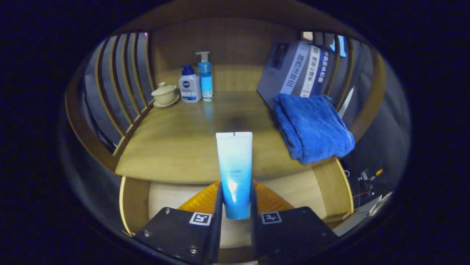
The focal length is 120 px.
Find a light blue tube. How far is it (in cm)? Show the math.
Location: (234, 142)
Edge pixels: (220, 176), (251, 175)
Apparent size = √((251 - 220)² + (176 - 175)²) = 31 px
Actual size ≈ 3.0 cm
Distance = focal length · actual size / apparent size = 120 · 3.0 / 31 = 11.6 cm
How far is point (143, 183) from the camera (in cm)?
22.1
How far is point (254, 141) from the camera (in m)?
0.238
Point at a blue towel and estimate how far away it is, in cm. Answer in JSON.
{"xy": [318, 138], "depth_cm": 17.6}
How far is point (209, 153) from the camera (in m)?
0.211
